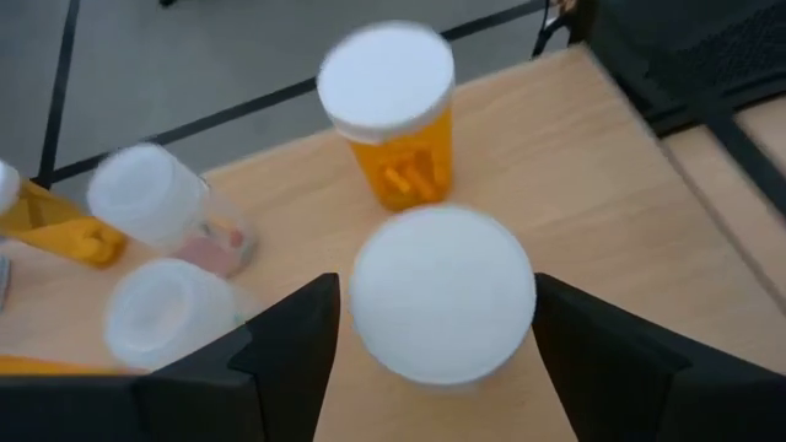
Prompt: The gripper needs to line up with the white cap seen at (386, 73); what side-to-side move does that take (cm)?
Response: 1.3 centimeters to the left

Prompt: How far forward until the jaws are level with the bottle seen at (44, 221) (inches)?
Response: 2.2 inches

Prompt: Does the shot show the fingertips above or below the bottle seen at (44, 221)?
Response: Below

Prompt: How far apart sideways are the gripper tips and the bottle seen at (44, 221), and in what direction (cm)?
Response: 15.4 centimeters to the left

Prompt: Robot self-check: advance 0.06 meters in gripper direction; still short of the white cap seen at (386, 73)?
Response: Nope

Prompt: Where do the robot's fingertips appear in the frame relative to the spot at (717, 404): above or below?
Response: Above

